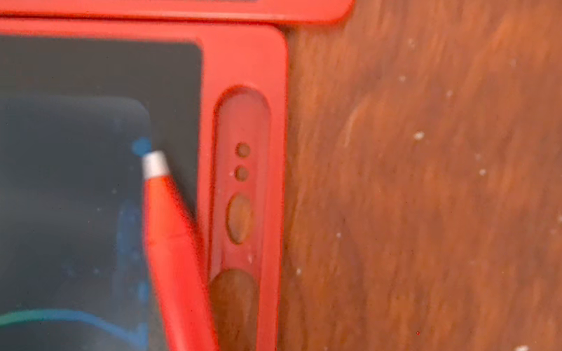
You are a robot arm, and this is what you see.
What depth would a depth sensor at the camera report for the tablet near <242, 62>? (in mm)
87

Distance of the spot at pixel <401, 132> from the lens? (in mm)
87

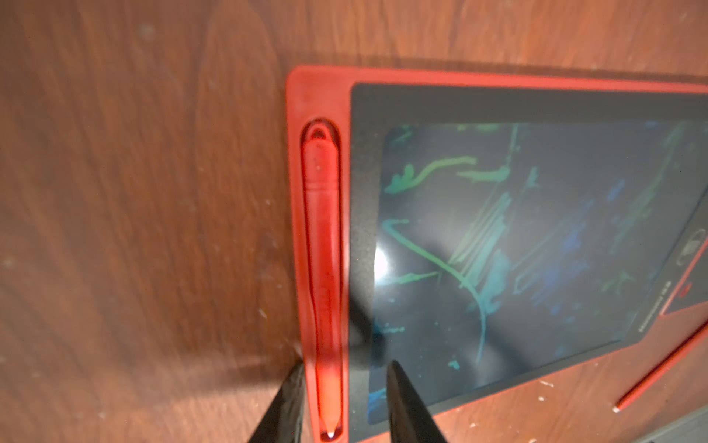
What depth would a depth sensor at the camera report for the scribbled tablet near <536, 230>? (in mm)
95

Distance of the stylus near <323, 249> from the lens? (in mm)
70

